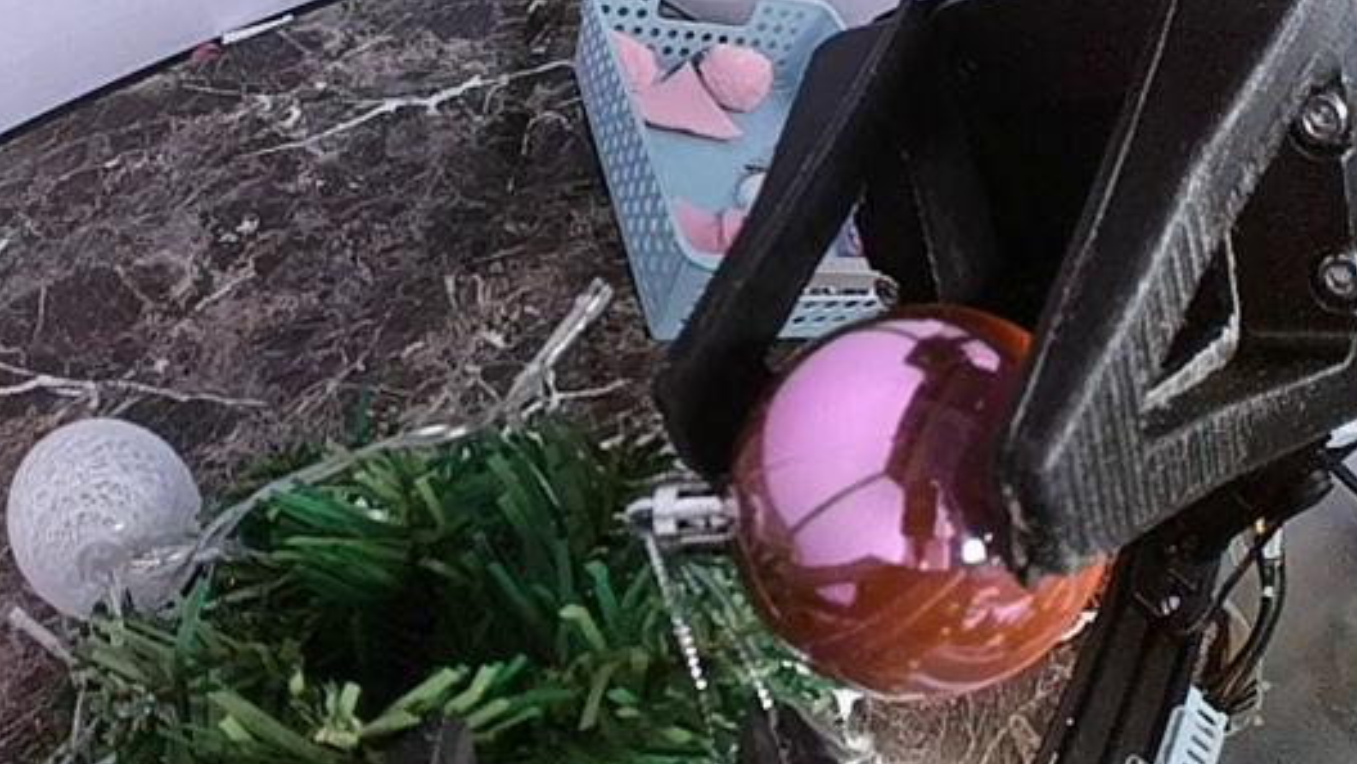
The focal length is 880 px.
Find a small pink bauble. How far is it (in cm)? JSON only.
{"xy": [738, 73], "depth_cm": 66.0}
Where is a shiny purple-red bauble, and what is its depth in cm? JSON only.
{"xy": [875, 572], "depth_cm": 8.4}
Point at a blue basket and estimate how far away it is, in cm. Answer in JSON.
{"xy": [679, 19], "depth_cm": 66.3}
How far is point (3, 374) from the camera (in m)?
0.39
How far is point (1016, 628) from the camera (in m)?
0.08
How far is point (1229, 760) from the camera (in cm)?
38.5
